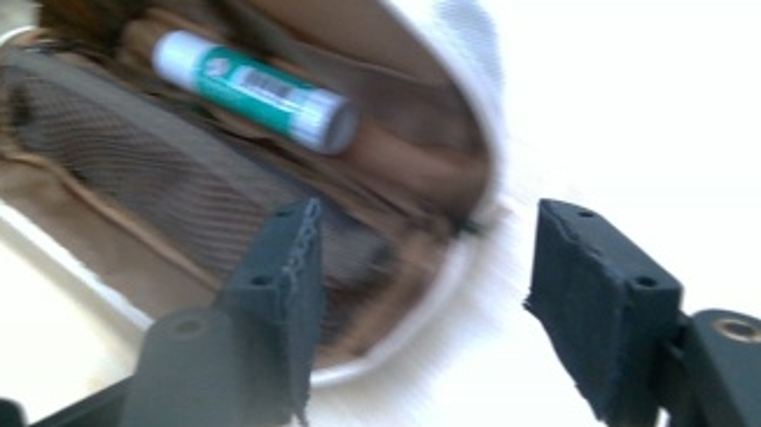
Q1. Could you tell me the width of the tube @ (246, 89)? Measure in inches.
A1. 0.9 inches

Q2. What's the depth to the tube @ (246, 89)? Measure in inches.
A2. 8.2 inches

